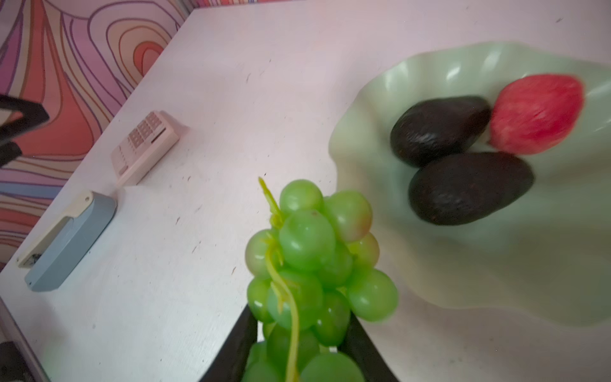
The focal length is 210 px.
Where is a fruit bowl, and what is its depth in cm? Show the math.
Location: (527, 259)
Opposite edges: (470, 45), (470, 307)
Apparent size = 307 - 45 = 262 px
True size ≈ 22.2 cm
Distance = focal length · true size / apparent size = 210 · 22.2 / 262 = 17.8 cm
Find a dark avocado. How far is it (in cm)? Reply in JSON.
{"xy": [465, 185], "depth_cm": 17.2}
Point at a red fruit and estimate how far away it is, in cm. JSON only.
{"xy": [539, 102], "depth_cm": 16.1}
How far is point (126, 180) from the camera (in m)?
0.330
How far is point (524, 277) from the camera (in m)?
0.157
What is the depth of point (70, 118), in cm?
47.4
